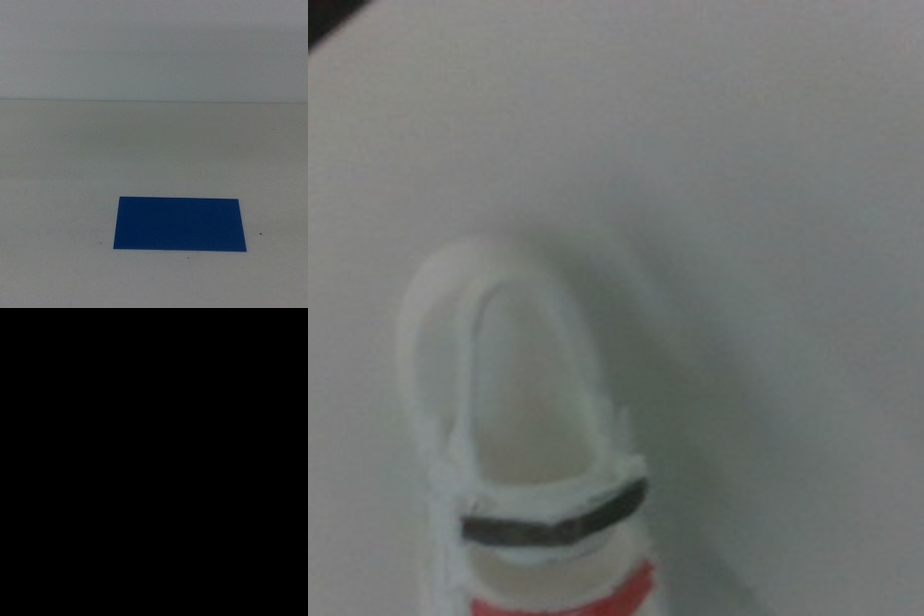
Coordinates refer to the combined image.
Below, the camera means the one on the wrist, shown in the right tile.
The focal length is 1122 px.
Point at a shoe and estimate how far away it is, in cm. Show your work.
Pixel: (537, 560)
Edge pixels: (425, 534), (644, 502)
Size in the image = sqrt((644 - 425)^2 + (534 - 502)^2) = 221 px
Physical size ≈ 5.3 cm
Depth = focal length * physical size / size in the image = 1122 * 5.3 / 221 = 26.9 cm
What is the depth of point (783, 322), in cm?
29.5
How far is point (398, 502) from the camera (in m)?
0.268
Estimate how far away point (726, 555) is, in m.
0.290
